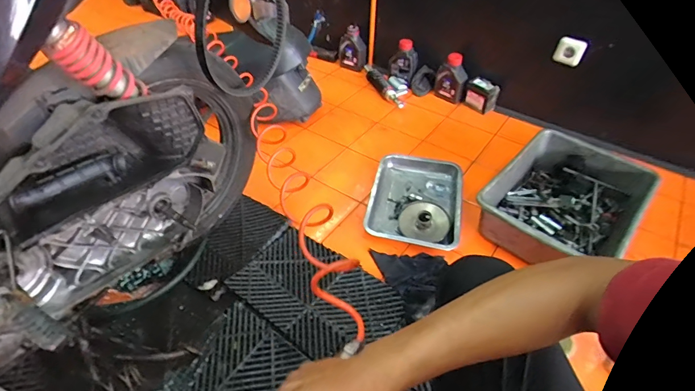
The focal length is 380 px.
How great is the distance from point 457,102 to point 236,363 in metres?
1.295

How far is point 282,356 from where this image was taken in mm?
828

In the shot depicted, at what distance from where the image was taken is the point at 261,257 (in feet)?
3.318

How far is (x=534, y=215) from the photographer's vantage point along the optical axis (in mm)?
1097

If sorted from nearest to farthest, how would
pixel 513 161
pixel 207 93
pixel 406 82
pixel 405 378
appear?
pixel 405 378 < pixel 207 93 < pixel 513 161 < pixel 406 82

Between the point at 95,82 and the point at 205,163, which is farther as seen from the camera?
the point at 205,163

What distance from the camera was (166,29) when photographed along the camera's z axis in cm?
69.1

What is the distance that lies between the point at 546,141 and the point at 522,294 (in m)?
0.986

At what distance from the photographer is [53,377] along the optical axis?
782 millimetres

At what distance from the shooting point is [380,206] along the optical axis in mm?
1151

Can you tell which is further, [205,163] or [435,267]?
[435,267]

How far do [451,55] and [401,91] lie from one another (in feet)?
0.780

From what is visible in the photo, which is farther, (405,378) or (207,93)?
(207,93)

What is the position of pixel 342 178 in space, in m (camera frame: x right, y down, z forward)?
(-0.017, -0.060, 1.301)

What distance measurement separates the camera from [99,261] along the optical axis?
2.377ft

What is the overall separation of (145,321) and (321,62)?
1.318 metres

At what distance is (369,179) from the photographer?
4.252ft

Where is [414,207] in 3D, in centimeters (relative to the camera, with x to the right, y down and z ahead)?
(19.5, 3.5, 109.4)

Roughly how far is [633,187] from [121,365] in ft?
4.557

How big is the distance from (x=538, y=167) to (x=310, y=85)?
843mm

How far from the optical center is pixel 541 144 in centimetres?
120.2

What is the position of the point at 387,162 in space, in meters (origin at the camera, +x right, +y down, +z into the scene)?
(0.130, -0.110, 1.245)

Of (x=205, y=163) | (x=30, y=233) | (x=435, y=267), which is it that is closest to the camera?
(x=30, y=233)
